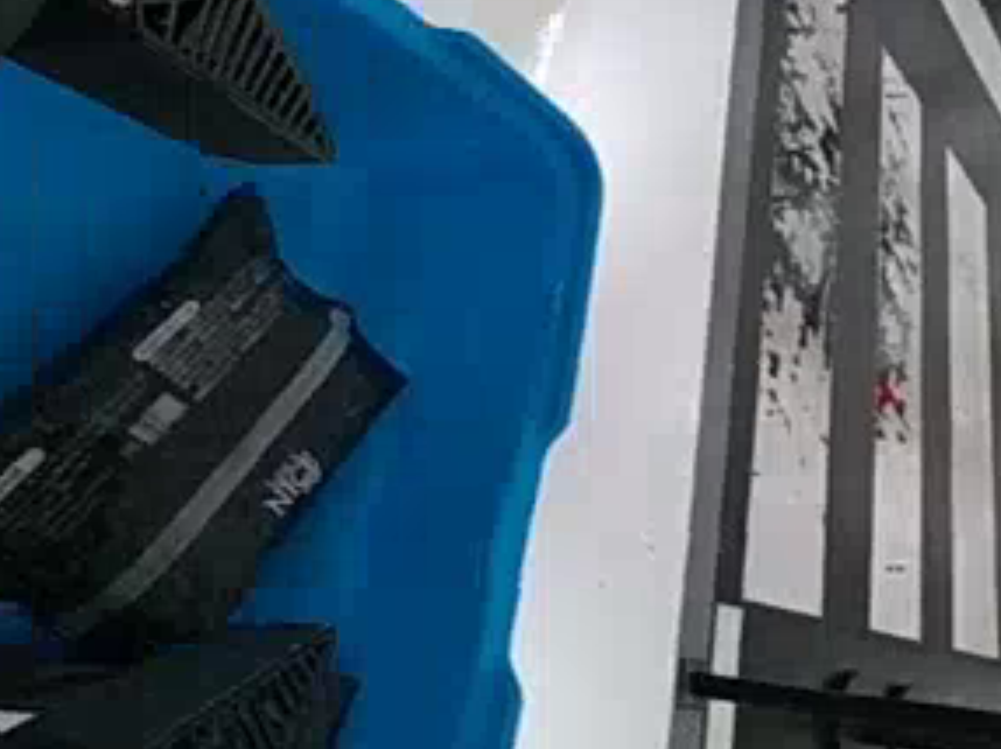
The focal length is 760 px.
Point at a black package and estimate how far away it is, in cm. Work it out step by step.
Position in the image: (204, 435)
Edges: (29, 600), (331, 298)
Size in the image = √((331 - 29)² + (600 - 298)²) = 427 px
Actual size ≈ 12.1 cm
Distance = focal length × actual size / size in the image = 760 × 12.1 / 427 = 21.5 cm
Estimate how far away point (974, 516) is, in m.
3.145
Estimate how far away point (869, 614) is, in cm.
230.4
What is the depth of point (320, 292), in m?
0.287
